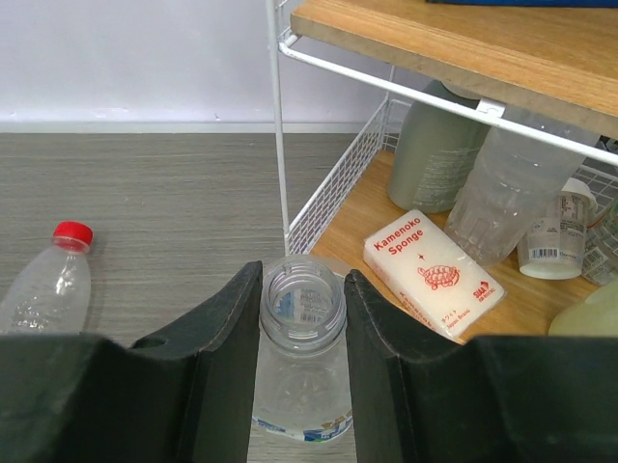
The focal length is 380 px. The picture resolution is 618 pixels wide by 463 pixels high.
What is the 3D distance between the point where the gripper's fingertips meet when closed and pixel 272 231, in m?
0.255

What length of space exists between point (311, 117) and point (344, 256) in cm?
22.8

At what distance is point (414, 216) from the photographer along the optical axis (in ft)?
1.183

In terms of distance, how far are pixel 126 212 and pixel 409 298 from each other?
0.313m

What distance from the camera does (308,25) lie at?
169mm

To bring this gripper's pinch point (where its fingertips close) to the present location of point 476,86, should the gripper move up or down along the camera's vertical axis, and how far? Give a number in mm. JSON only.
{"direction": "up", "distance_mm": 75}

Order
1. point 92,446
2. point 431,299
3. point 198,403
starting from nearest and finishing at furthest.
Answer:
point 92,446 → point 198,403 → point 431,299

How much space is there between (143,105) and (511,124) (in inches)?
18.92

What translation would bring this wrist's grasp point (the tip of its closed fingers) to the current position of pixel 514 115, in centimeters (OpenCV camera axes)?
(8.5, -6.5, 0.2)

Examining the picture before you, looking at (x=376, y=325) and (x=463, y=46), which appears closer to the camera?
(x=376, y=325)

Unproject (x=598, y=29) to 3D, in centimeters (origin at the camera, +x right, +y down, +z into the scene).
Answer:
(12.2, -8.6, 15.9)

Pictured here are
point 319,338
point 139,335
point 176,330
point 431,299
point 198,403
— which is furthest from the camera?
point 139,335

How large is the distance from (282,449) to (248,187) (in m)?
0.266

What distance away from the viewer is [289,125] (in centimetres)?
49.9

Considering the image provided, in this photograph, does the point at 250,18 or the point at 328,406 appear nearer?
the point at 328,406

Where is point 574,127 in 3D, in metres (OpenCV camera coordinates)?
(0.102, -0.040, 0.144)

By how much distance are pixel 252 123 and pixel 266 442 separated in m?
0.376

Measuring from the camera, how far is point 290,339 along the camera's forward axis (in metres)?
0.140

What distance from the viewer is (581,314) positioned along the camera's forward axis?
285mm

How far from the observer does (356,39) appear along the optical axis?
6.38 inches

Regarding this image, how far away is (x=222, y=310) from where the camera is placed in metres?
0.098

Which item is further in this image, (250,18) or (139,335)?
(250,18)

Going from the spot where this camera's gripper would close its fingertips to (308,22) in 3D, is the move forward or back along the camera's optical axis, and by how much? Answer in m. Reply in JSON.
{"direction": "forward", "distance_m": 0.019}

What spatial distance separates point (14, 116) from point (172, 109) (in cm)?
21.7

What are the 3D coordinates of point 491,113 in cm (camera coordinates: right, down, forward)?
(7.2, -4.7, 14.9)

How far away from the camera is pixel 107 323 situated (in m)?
0.347

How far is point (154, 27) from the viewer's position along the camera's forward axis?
16.31 inches
